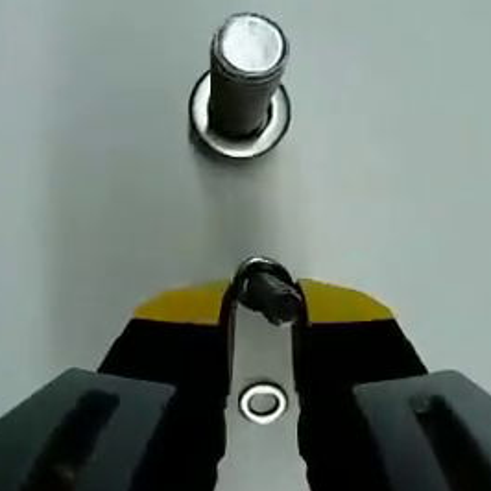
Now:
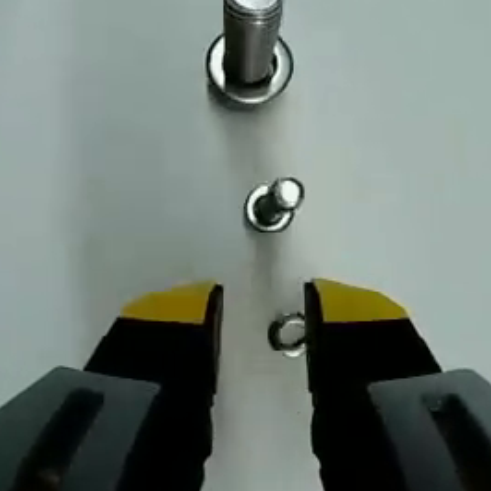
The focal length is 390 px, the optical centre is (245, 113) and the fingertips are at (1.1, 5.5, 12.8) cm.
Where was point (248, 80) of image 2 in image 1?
[236, 132]
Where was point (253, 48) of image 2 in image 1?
[246, 107]
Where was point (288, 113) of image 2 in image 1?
[282, 164]
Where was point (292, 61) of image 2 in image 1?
[290, 108]
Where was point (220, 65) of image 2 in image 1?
[205, 108]
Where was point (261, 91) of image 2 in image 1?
[250, 143]
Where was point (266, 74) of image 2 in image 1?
[258, 125]
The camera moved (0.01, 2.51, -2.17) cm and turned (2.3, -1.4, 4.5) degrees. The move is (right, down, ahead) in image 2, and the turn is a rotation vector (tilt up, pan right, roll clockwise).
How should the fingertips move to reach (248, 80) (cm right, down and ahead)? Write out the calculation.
In image 1: (236, 132)
Lens distortion: small
With the camera's turn undone = (236, 132) rotated by (-2.3, 1.4, -4.5) degrees = (248, 148)
Disparity in y = 148 - 80 = 68 px
Pixels from centre = 148 - 113 = 35 px
Depth = (focal length * move down - pixels from centre * move ahead) / disparity = (390 * 2.51 - 35 * (-2.17)) / 68 = (978.9 - (-75.95)) / 68 = 1054.85 / 68 = 15.5 cm
Right of the camera = (x - centre x) * depth / focal length = (248 - 245) * 15.5 / 390 = 0.1 cm
Down from the camera = (y - centre y) * depth / focal length = (80 - 113) * 15.5 / 390 = -1.3 cm
Offset = (right, down, depth) - fingertips = (0.1, -1.3, 15.5) - (1.1, 5.5, 12.8) = (-1.0, -6.8, 2.7) cm
If I closed now, would that point be between the fingertips? no
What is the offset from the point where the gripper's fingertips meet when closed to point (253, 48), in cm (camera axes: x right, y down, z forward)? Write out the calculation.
In image 1: (246, 107)
Lens distortion: small
With the camera's turn undone = (246, 107) rotated by (-2.3, 1.4, -4.5) degrees = (256, 122)
Disparity in y = 122 - 48 = 74 px
Pixels from centre = 122 - 113 = 9 px
Depth = (focal length * move down - pixels from centre * move ahead) / disparity = (390 * 2.51 - 9 * (-2.17)) / 74 = (978.9 - (-19.53)) / 74 = 998.43 / 74 = 13.5 cm
Right of the camera = (x - centre x) * depth / focal length = (253 - 245) * 13.5 / 390 = 0.3 cm
Down from the camera = (y - centre y) * depth / focal length = (48 - 113) * 13.5 / 390 = -2.2 cm
Offset = (right, down, depth) - fingertips = (0.3, -2.2, 13.5) - (1.1, 5.5, 12.8) = (-0.8, -7.7, 0.7) cm
If I closed now, would that point be between the fingertips? no
